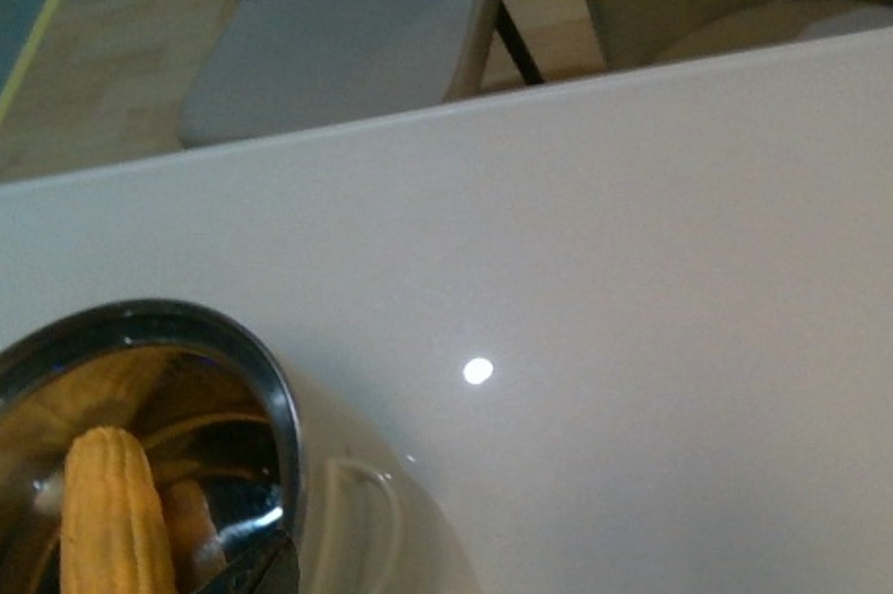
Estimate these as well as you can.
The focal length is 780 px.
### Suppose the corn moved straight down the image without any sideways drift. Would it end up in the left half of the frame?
yes

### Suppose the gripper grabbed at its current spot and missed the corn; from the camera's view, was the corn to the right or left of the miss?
left

